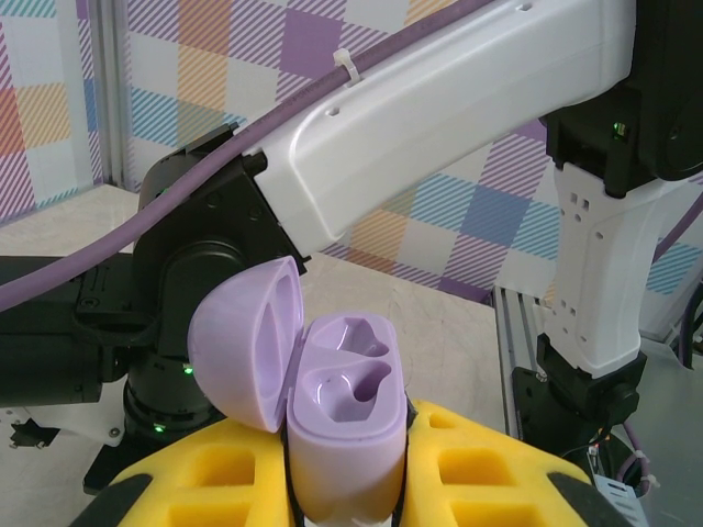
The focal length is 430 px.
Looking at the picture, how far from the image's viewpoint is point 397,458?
0.07 metres

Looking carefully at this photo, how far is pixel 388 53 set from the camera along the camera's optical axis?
187mm

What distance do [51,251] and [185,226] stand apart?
0.52 meters

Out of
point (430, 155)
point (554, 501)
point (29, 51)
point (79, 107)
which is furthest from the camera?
point (79, 107)

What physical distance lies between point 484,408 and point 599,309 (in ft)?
0.71

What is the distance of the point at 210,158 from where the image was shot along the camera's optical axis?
0.17 metres

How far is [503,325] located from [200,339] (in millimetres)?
643

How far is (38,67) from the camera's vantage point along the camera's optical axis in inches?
24.46

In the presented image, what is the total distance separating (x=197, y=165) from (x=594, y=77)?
18.2cm

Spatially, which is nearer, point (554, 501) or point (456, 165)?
point (554, 501)

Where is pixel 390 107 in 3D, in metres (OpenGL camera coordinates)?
(0.019, 0.065, -0.177)

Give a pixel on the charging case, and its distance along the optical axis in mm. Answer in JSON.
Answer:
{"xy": [343, 439], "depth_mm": 65}

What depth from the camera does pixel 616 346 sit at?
355 millimetres

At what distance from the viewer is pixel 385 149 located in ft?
0.61

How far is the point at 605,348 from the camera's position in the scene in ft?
1.16

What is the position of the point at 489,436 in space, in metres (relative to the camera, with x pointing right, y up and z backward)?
(0.025, -0.029, -0.074)

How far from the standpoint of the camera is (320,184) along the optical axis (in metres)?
0.18

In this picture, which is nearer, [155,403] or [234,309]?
[234,309]
